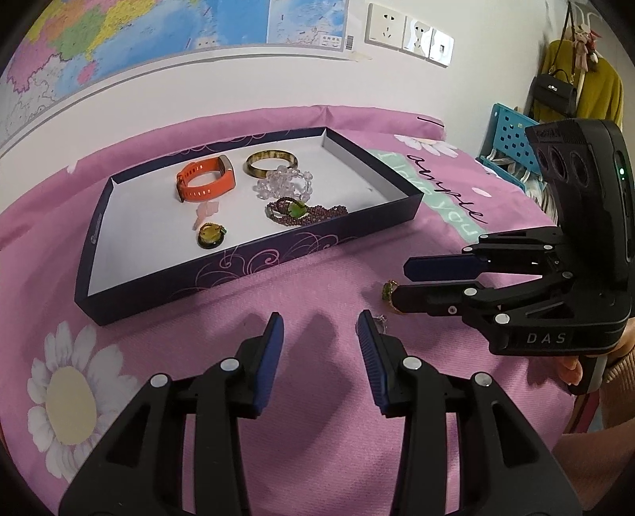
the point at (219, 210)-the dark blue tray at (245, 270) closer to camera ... dark blue tray at (245, 270)
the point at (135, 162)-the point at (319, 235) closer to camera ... point at (319, 235)
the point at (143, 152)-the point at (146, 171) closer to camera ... point at (146, 171)
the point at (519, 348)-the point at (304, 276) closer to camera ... point at (519, 348)
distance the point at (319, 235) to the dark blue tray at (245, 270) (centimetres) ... 5.8
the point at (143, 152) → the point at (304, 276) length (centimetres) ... 30.9
